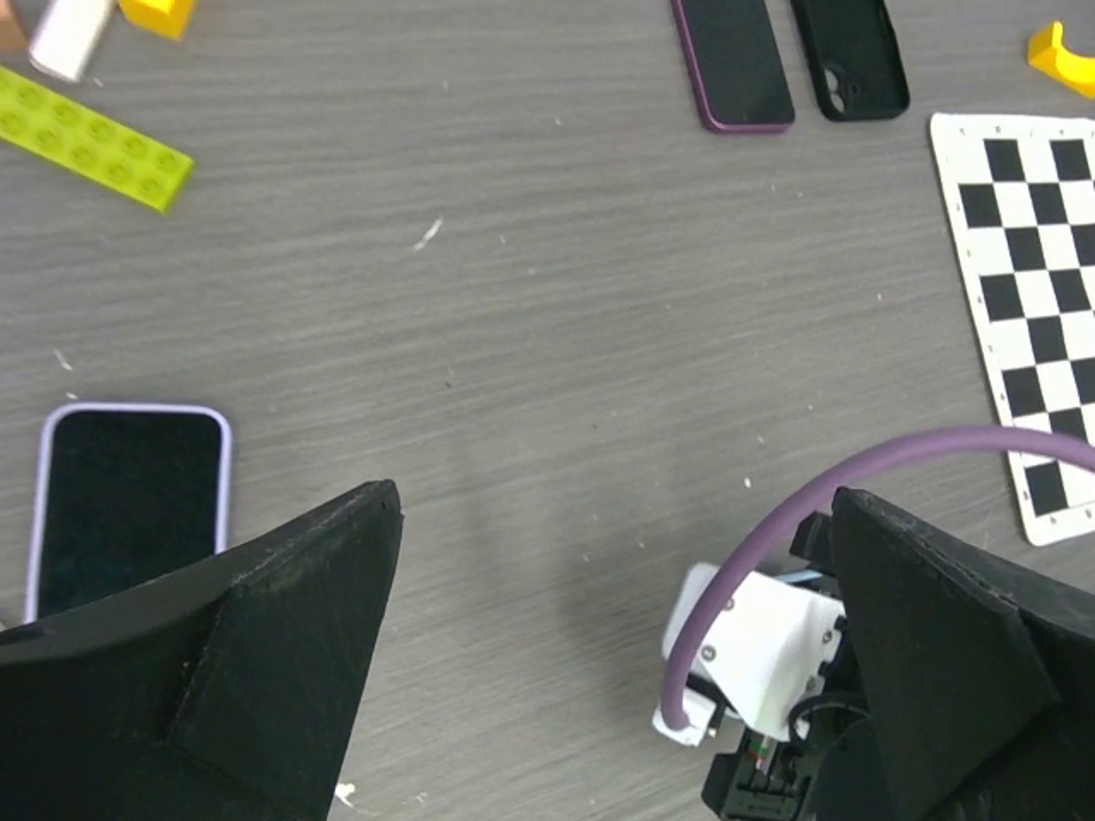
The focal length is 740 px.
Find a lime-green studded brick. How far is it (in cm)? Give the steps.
Position in the image: (4, 103)
Edge pixels: (58, 163), (85, 107)
Size in the image = √((85 − 58)² + (163 − 107)²) = 62 px
Actual size ≈ 3.1 cm
Depth = focal length × actual size ÷ size in the image = 740 × 3.1 ÷ 62 = 37.0 cm
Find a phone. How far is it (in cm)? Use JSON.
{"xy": [129, 520], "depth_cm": 33.6}
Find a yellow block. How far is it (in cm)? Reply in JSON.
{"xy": [1087, 72], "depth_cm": 61.9}
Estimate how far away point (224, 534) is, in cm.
35.1
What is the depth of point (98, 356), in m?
0.351
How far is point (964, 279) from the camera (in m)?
0.553
